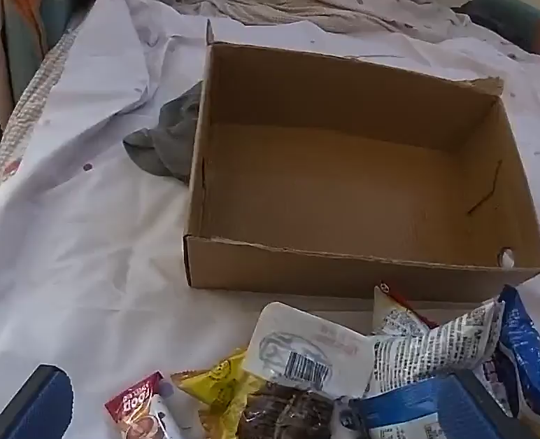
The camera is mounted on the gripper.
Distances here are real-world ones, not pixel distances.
### How far apart, point to point, are point [166, 311] and point [324, 333]?
131 millimetres

### From point [12, 27], how far is point [102, 201]?
351 millimetres

### From this vantage point, how far off is point [371, 354]?
229 millimetres

### How far do you reckon point [476, 10] is from point [371, 354]?
1702 millimetres

### distance from camera to point [102, 201]?
395 millimetres

### How far off is point [411, 96] from whoever took this picture?
387 millimetres

### is point [166, 311] nearer to camera compared to point [476, 10]
Reply YES or NO.
YES

